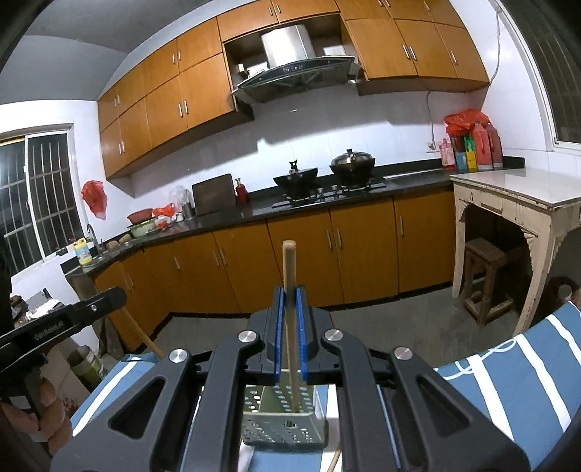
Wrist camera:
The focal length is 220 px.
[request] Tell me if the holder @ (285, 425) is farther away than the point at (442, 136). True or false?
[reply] false
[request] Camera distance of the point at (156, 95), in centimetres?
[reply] Its depth is about 138.0 centimetres.
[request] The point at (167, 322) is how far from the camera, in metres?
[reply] About 1.731 metres from the camera.
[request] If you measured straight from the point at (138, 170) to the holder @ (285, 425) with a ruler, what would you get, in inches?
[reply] Around 104.3 inches.
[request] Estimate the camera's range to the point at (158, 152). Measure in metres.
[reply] 1.707 metres from the camera.
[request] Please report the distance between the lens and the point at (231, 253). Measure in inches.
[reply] Depth: 57.4 inches.
